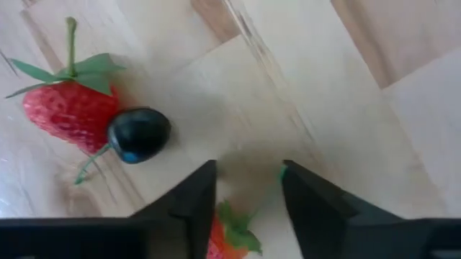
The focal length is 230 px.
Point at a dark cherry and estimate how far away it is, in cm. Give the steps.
Location: (140, 134)
Edge pixels: (115, 150), (162, 114)
Size in pixels = sqrt((162 - 115)^2 + (150 - 114)^2) = 59 px
Actual size: about 2.3 cm
Distance from the camera = focal length * actual size / size in pixels = 230 * 2.3 / 59 = 9.0 cm
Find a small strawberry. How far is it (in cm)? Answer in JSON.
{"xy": [229, 239], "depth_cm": 10.7}
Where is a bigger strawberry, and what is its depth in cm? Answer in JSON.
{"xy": [68, 115], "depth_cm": 8.8}
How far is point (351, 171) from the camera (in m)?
0.111
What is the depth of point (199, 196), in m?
0.069
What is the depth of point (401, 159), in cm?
11.1
